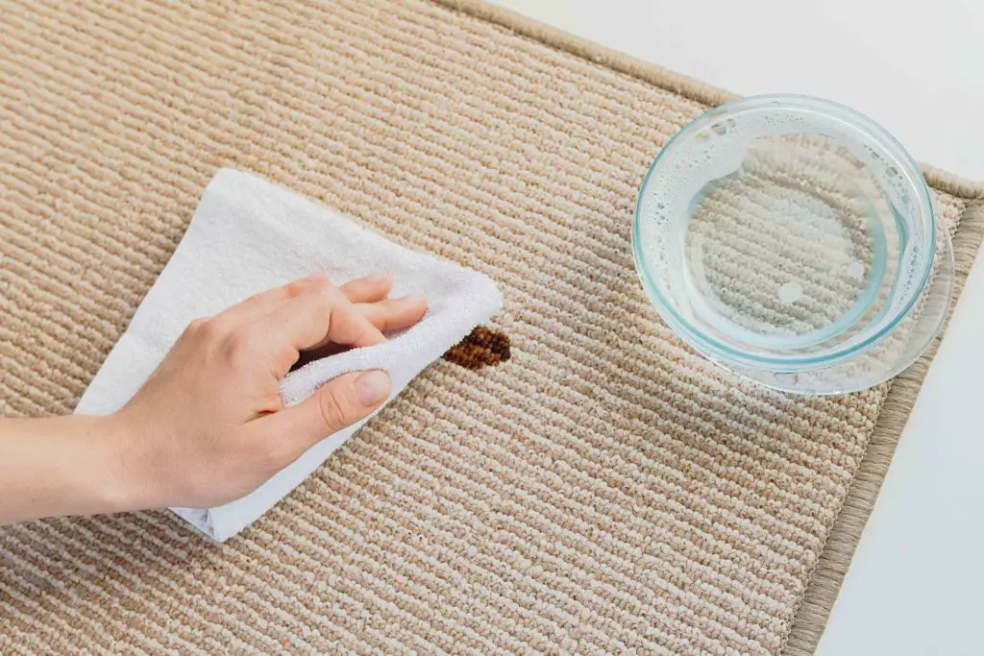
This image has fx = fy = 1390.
the clear glass bowl at pixel (792, 246) breadth ... 6.8 inches.
the white towel at pixel (268, 257) maximum length ... 8.9 inches.
the clear glass bowl at pixel (792, 246) camera distance ... 29.1 inches.
